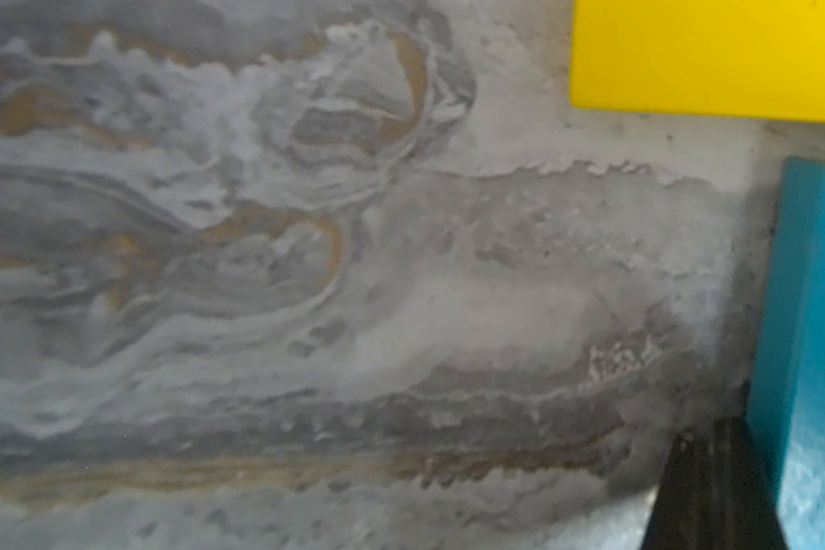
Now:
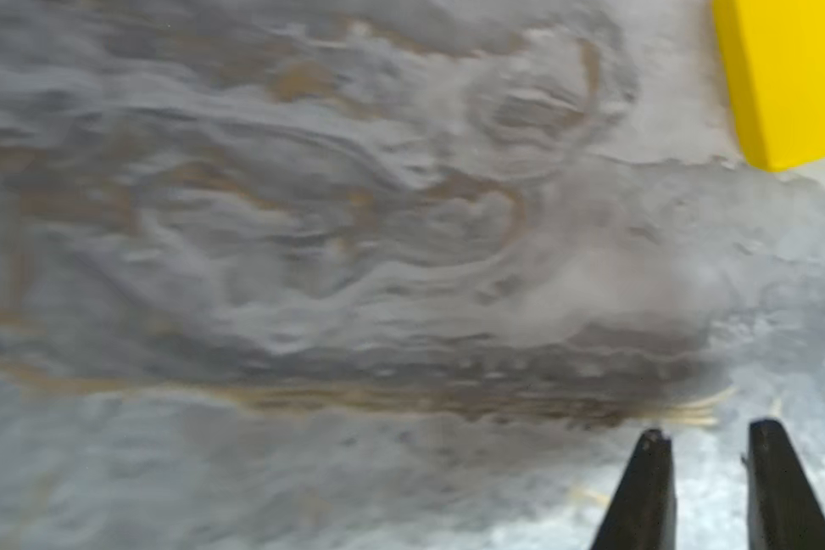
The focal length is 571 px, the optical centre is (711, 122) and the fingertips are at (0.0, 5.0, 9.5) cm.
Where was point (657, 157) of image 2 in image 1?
[505, 167]
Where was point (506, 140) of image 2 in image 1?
[311, 161]
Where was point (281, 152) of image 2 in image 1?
[16, 197]
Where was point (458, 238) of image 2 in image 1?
[261, 282]
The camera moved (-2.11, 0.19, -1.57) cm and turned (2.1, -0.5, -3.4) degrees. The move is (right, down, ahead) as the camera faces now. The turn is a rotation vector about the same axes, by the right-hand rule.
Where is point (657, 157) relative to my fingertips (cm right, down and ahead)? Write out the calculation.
Match in image 1: (505, 167)
Lens distortion: small
Without the rotation = (505, 167) rotated by (-2.1, 0.5, 3.4) degrees = (507, 176)
Disparity in x = 507 - 657 = -150 px
Pixels from centre = 507 - 711 = -204 px
Depth = (focal length * move right - pixels from centre * move ahead) / disparity = (571 * (-2.11) - (-204) * (-1.57)) / (-150) = (-1204.81 - 320.28) / (-150) = -1525.09 / (-150) = 10.2 cm
Right of the camera = (x - centre x) * depth / focal length = (657 - 711) * 10.2 / 571 = -1.0 cm
Down from the camera = (y - centre y) * depth / focal length = (157 - 122) * 10.2 / 571 = 0.6 cm
From the fingertips = (right, down, depth) - fingertips = (-1.0, 0.6, 10.2) - (0.0, 5.0, 9.5) = (-1.0, -4.4, 0.7) cm
Would the fingertips close on that exact spot? no
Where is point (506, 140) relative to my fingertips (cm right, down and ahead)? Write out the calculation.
Match in image 1: (311, 161)
Lens distortion: small
Without the rotation = (311, 161) rotated by (-2.1, 0.5, 3.4) degrees = (315, 158)
Disparity in x = 315 - 506 = -191 px
Pixels from centre = 315 - 711 = -396 px
Depth = (focal length * move right - pixels from centre * move ahead) / disparity = (571 * (-2.11) - (-396) * (-1.57)) / (-191) = (-1204.81 - 621.72) / (-191) = -1826.53 / (-191) = 9.6 cm
Right of the camera = (x - centre x) * depth / focal length = (506 - 711) * 9.6 / 571 = -3.4 cm
Down from the camera = (y - centre y) * depth / focal length = (140 - 122) * 9.6 / 571 = 0.3 cm
From the fingertips = (right, down, depth) - fingertips = (-3.4, 0.3, 9.6) - (0.0, 5.0, 9.5) = (-3.4, -4.7, 0.1) cm
Would the fingertips close on that exact spot? no
